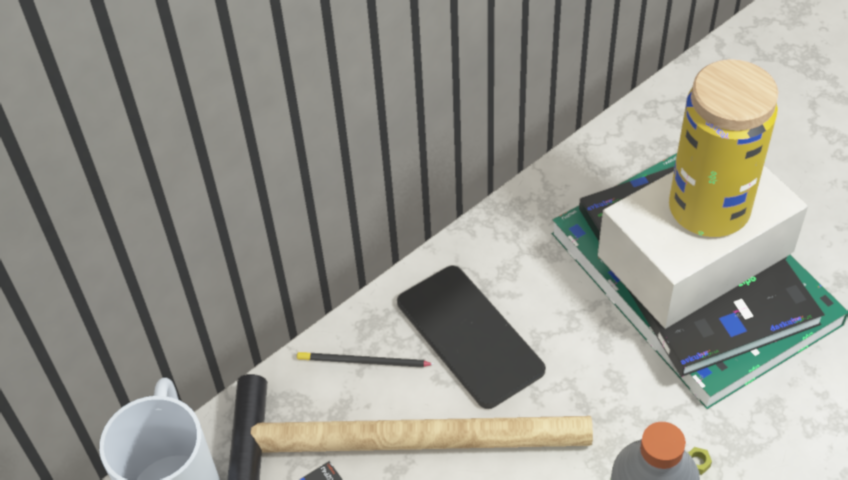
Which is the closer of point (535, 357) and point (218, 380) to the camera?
point (535, 357)

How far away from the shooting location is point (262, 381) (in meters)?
1.115

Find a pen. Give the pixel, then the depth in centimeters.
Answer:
(363, 359), 114.2 centimeters

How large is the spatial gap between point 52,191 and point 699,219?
0.535 meters

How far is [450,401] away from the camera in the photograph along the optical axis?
1.120m

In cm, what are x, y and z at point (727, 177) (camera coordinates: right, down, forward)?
(23.9, -4.9, 101.7)

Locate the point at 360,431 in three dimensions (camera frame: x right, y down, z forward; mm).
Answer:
(-53, 160, 1077)

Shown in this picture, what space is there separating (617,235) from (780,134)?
0.284m

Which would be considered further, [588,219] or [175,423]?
[588,219]

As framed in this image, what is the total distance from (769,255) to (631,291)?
12.4cm

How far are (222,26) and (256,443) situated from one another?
13.83 inches

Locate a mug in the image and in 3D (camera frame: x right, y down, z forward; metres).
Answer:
(156, 440), at (-0.222, 0.166, 1.068)

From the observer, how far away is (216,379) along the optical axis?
4.629ft

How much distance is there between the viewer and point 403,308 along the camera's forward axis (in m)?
1.172

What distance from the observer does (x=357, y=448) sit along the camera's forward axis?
1.080 meters

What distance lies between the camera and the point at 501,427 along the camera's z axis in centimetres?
107.4

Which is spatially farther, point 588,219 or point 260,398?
point 588,219

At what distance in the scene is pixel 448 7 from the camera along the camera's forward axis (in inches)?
50.94

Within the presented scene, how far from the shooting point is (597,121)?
4.304 feet
